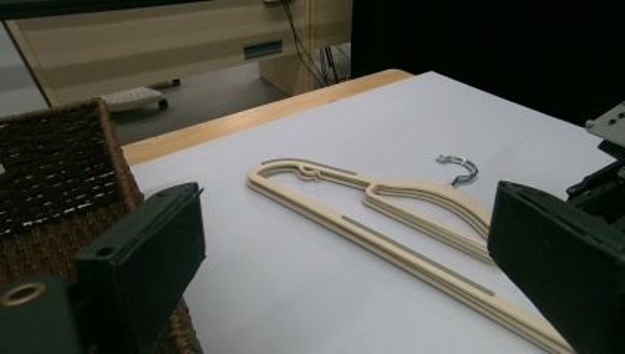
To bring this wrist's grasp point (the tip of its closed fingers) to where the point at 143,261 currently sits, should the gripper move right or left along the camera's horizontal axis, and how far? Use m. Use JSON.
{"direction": "left", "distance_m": 0.045}

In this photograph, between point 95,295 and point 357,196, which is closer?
point 95,295

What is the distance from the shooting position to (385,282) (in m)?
0.288

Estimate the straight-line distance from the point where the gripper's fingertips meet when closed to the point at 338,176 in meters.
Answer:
0.285

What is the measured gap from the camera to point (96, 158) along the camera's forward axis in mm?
328

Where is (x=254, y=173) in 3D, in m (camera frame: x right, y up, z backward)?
(-0.073, 0.004, -0.398)

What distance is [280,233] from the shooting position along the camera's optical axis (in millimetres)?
332

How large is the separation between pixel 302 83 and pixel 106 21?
0.981 metres

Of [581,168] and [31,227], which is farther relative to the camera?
[581,168]

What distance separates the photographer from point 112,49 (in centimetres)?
121.2

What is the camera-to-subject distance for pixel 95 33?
1154 mm

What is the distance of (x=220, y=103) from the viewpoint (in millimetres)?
1890

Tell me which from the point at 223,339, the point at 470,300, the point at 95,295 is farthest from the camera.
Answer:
the point at 470,300

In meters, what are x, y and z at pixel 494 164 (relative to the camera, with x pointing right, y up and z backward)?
(0.248, 0.017, -0.435)

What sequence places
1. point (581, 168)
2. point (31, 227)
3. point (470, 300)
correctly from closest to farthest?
point (470, 300), point (31, 227), point (581, 168)

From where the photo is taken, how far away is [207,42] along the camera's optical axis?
140.3 cm

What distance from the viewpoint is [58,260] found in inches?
11.52

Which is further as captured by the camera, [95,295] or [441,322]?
[441,322]

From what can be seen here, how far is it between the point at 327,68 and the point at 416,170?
5.558ft

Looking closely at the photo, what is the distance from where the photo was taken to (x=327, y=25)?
1690 mm

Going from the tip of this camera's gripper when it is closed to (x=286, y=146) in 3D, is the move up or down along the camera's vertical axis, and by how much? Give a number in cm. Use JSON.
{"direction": "up", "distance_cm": 5.1}

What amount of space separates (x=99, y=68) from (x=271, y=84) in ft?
3.507

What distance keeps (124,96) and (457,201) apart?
182.9 cm

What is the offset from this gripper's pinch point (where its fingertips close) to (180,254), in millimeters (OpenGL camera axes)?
(-44, -12, 32)

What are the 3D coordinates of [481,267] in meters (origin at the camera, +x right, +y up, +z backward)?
(0.160, -0.086, -0.302)

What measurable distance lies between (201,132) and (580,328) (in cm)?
52.8

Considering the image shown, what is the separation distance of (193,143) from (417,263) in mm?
370
